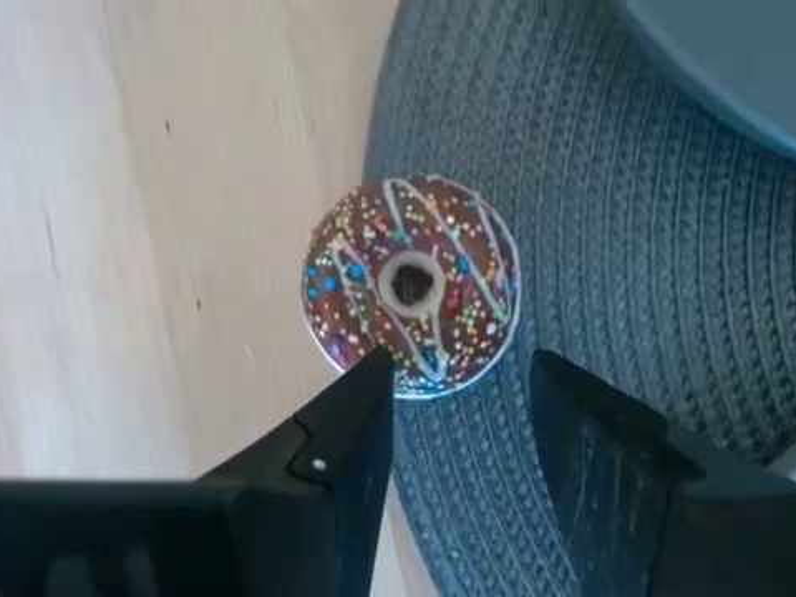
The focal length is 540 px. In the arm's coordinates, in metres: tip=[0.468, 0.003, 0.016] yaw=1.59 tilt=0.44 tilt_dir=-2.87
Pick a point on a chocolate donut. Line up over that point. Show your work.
Chocolate donut: at (412, 274)
Where the gripper would land: (466, 389)
Error right in the picture ≈ -0.012 m
Error up in the picture ≈ 0.024 m
Picture right, in the arm's axes = (cos(yaw), sin(yaw)) = (cos(1.59), sin(1.59)) = (-0.019, 1.000)
Picture up, in the arm's axes = (-sin(yaw), cos(yaw)) = (-1.000, -0.019)
Move = error right × picture right + error up × picture up = -0.012 × (-0.019, 1.000) + 0.024 × (-1.000, -0.019) = (-0.024, -0.012) m
Target = tip + move = (0.468, 0.003) + (-0.024, -0.012) = (0.444, -0.009) m
Distance to move = √((-0.024)² + (-0.012)²) = 0.027 m
Lined up already (within 0.02 m)? 0.027 ≥ 0.02, so no
